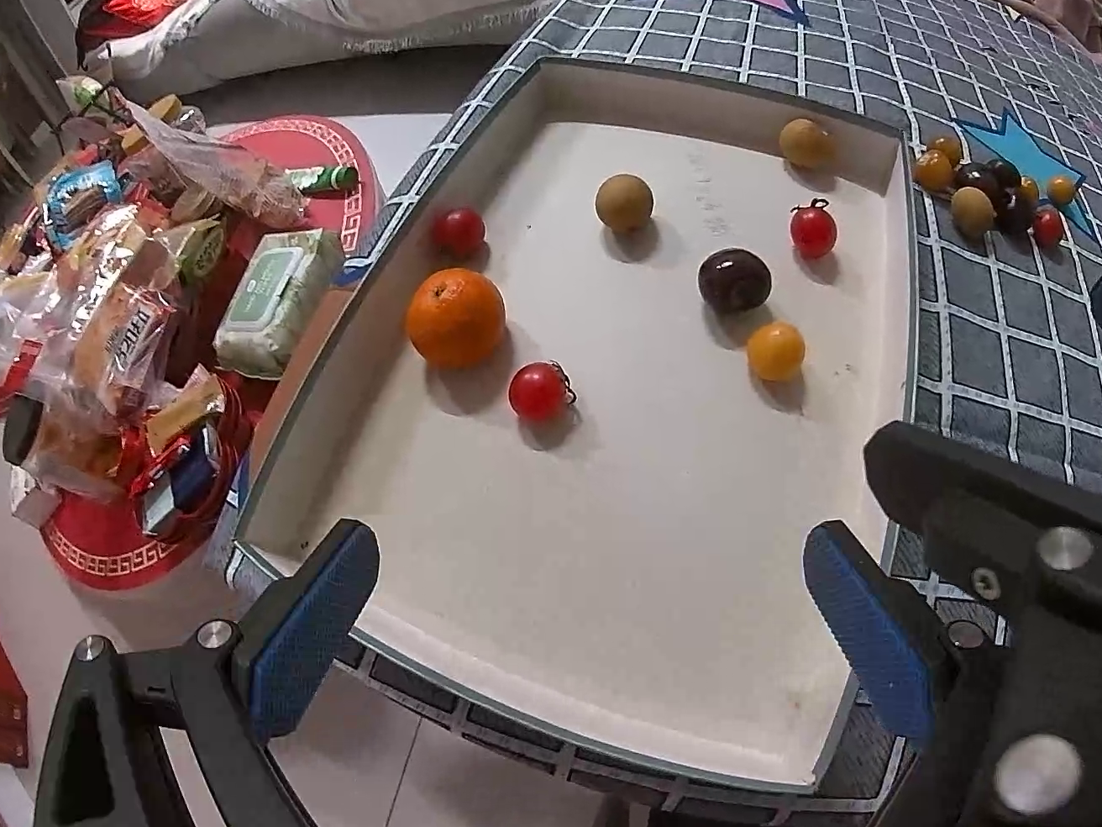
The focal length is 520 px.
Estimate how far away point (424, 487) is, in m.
0.185
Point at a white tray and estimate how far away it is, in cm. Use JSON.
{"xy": [669, 641], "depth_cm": 15.4}
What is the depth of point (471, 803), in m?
0.569
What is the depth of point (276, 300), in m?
0.411
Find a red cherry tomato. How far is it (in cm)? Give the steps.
Position in the image: (535, 390)
Edge pixels: (511, 405), (566, 378)
Apparent span = sqrt((566 - 511)**2 + (405 - 378)**2) = 61 px
Actual span ~ 2.2 cm
Depth = focal length * actual span / apparent span = 520 * 2.2 / 61 = 18.8 cm
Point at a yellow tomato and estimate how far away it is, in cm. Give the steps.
Position in the image: (777, 351)
Edge pixels: (765, 324), (787, 382)
Apparent span = sqrt((787 - 765)**2 + (382 - 324)**2) = 62 px
Actual span ~ 2.3 cm
Depth = focal length * actual span / apparent span = 520 * 2.3 / 62 = 19.3 cm
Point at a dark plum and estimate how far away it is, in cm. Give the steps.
Position in the image: (735, 279)
Edge pixels: (723, 250), (746, 313)
Apparent span = sqrt((746 - 723)**2 + (313 - 250)**2) = 67 px
Actual span ~ 2.6 cm
Depth = focal length * actual span / apparent span = 520 * 2.6 / 67 = 20.2 cm
